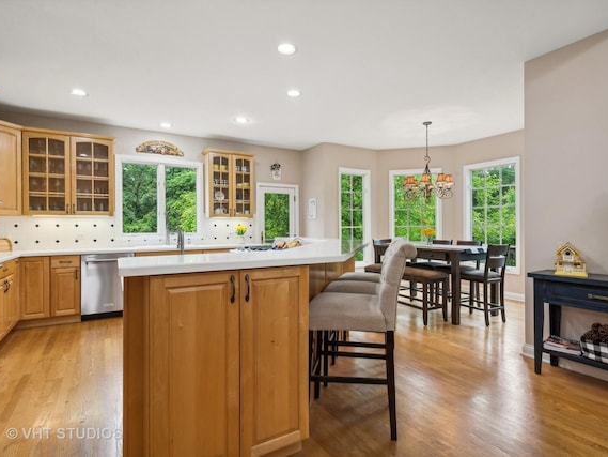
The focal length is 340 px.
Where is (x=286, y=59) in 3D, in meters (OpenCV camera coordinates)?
(-0.15, -1.46, 2.93)

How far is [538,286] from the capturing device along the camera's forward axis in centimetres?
262

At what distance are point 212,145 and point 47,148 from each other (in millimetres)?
2160

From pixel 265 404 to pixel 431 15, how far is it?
8.55 ft

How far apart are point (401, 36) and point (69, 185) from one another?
4236 millimetres

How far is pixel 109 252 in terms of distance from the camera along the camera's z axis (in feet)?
13.9

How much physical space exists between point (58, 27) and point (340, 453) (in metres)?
3.32

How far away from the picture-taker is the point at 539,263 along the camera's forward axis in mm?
2885

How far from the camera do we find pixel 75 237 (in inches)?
182

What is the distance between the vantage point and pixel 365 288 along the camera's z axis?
239 cm

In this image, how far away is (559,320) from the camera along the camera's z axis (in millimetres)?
2741

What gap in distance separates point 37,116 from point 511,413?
19.0 ft

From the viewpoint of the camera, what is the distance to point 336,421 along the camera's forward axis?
1986mm

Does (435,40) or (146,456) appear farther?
(435,40)

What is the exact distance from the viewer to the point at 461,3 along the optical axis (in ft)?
7.16

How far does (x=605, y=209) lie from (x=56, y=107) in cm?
561

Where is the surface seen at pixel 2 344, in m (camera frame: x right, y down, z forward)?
(-2.99, 1.15, 3.44)

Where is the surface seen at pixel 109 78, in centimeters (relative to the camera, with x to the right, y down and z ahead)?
(-187, -144, 330)

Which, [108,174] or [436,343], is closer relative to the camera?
[436,343]

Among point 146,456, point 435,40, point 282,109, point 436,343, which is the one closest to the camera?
point 146,456

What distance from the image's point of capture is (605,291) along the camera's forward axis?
7.39ft

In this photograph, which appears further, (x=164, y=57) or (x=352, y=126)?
(x=352, y=126)

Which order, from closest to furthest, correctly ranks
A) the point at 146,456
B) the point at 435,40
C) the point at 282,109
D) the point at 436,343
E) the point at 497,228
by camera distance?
the point at 146,456 → the point at 435,40 → the point at 436,343 → the point at 282,109 → the point at 497,228
